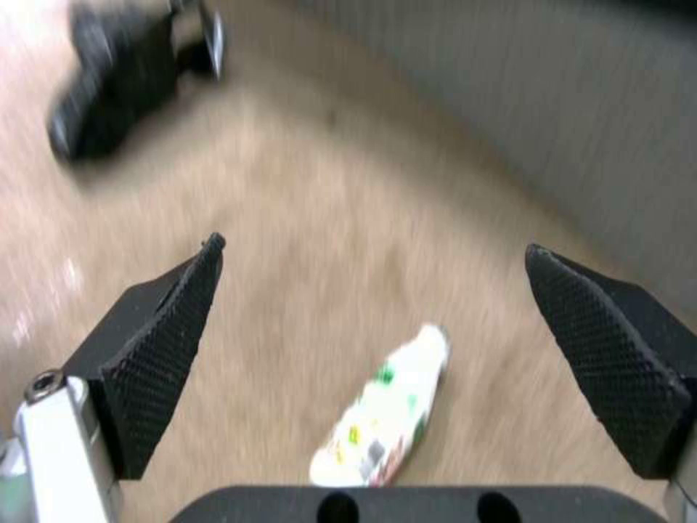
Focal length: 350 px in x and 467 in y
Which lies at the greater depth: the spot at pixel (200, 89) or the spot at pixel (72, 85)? The spot at pixel (200, 89).
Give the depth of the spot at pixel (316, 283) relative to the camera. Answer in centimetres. About 34.3 cm.
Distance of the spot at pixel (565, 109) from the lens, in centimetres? About 36.0 cm.
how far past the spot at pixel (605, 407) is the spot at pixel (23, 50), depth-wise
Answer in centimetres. About 43.7 cm.
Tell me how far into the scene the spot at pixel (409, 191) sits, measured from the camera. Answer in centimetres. About 40.5 cm.
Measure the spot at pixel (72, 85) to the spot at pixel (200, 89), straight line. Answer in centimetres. About 14.7 cm.
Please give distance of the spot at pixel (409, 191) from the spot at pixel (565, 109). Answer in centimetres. About 16.9 cm.
